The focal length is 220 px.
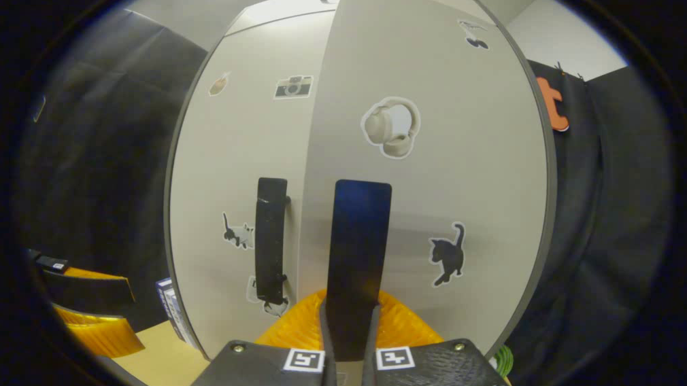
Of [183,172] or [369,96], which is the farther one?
[183,172]

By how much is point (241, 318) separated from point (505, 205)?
0.355 m

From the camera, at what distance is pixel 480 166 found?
145mm

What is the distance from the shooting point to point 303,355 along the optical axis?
59 millimetres

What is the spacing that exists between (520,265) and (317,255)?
7.01 inches

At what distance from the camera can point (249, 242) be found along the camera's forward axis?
0.774 feet

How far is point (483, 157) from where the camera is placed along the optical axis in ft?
0.477

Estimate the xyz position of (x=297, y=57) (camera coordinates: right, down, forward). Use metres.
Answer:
(-0.064, -0.212, 0.241)

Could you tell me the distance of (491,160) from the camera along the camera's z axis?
0.145 m

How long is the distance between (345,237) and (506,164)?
149 mm

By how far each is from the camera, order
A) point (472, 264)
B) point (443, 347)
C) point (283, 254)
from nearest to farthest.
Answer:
point (443, 347) < point (472, 264) < point (283, 254)

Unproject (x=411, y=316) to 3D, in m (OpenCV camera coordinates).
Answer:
(0.036, 0.074, 0.095)

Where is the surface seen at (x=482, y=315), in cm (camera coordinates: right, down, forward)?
(12.6, 12.5, 13.8)

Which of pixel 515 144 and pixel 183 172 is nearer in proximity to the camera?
pixel 515 144

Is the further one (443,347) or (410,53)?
(410,53)

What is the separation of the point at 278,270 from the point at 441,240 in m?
0.159

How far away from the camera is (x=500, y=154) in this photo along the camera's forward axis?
144mm

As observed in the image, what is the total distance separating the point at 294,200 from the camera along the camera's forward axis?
228 millimetres

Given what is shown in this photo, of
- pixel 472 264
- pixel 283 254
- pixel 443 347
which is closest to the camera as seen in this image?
pixel 443 347

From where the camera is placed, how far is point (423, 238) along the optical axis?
0.147 meters

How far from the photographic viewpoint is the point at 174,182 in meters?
0.261

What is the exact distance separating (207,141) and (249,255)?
7.33 inches

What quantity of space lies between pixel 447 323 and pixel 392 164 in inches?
6.36
